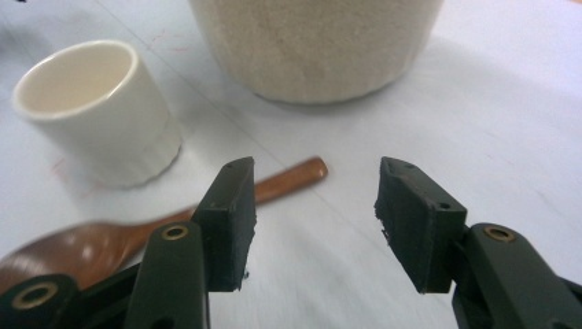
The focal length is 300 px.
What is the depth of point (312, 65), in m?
0.17
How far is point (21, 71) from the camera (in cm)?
28.6
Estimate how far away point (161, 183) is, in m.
0.19
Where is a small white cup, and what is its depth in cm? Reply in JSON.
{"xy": [126, 118], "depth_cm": 15.4}
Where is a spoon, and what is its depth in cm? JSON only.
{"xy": [88, 250], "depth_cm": 16.1}
